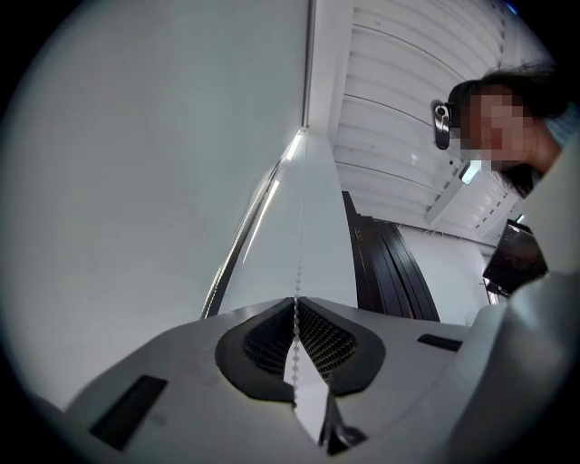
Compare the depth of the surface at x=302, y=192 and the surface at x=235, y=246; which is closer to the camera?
The nearer to the camera, of the surface at x=302, y=192 and the surface at x=235, y=246, is the surface at x=235, y=246.
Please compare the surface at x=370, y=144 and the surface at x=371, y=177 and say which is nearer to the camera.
In this photo, of the surface at x=370, y=144 and the surface at x=371, y=177, the one closer to the camera is the surface at x=370, y=144.
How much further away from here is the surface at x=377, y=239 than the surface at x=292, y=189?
The surface at x=377, y=239 is more remote from the camera than the surface at x=292, y=189 by 9 centimetres.
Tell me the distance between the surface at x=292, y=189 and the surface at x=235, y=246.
The straight-line distance between the surface at x=292, y=189 and the surface at x=235, y=246 is 26 centimetres.
